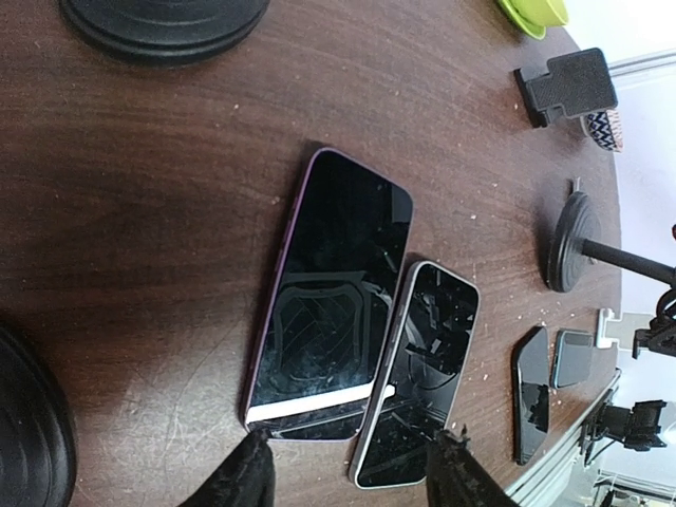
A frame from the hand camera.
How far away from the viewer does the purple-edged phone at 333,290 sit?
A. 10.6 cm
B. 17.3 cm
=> B
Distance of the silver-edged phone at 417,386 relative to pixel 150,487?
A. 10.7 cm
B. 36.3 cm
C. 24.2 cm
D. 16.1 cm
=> D
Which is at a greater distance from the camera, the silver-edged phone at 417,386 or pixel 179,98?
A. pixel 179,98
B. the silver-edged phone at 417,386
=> B
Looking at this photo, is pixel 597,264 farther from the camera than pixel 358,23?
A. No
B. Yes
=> B
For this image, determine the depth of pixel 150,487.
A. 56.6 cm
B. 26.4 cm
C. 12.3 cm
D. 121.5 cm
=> C
